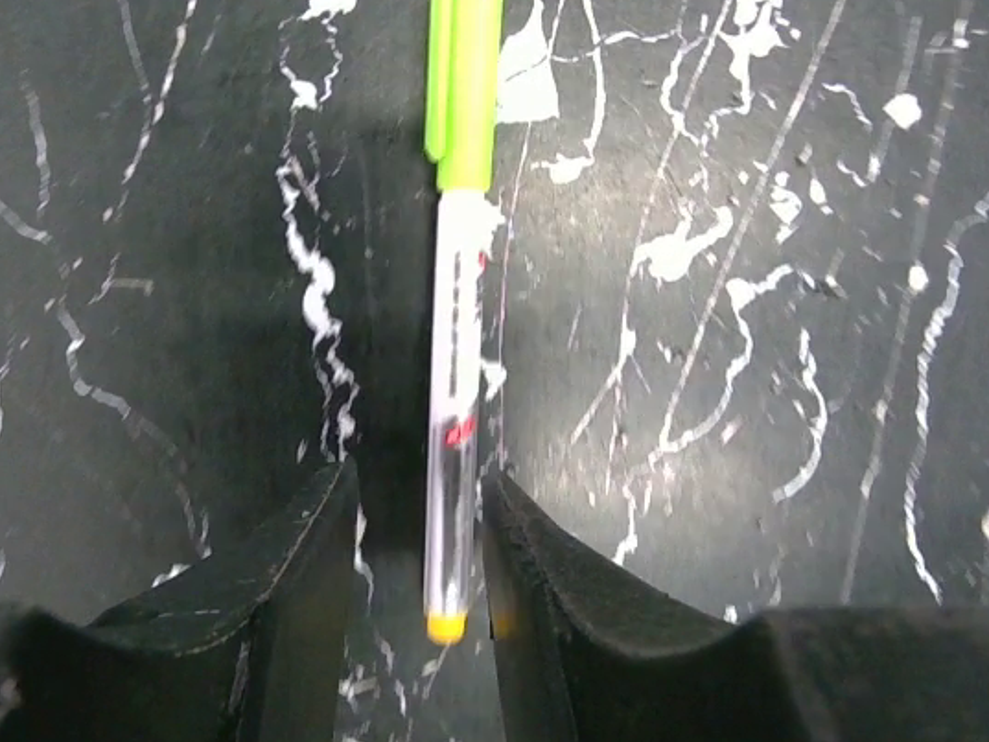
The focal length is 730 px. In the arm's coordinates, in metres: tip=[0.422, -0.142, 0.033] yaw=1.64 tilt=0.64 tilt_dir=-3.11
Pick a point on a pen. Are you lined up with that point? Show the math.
Pen: pixel (465, 2)
Spot straight below the gripper: (416, 457)
Error right in the image: about 0.009 m
Error up in the image: about 0.093 m
Image right, in the arm's axes = (cos(yaw), sin(yaw)) = (cos(1.64), sin(1.64)) = (-0.069, 0.998)
Image up, in the arm's axes = (-sin(yaw), cos(yaw)) = (-0.998, -0.069)
Move = error right * image right + error up * image up = 0.009 * (-0.069, 0.998) + 0.093 * (-0.998, -0.069) = (-0.093, 0.003) m
Goal = tip + move = (0.422, -0.142) + (-0.093, 0.003) = (0.329, -0.139) m
Distance to move = sqrt((-0.093)^2 + 0.003^2) = 0.093 m
Lined up (within 0.02 m)? 0.093 >= 0.02, so no
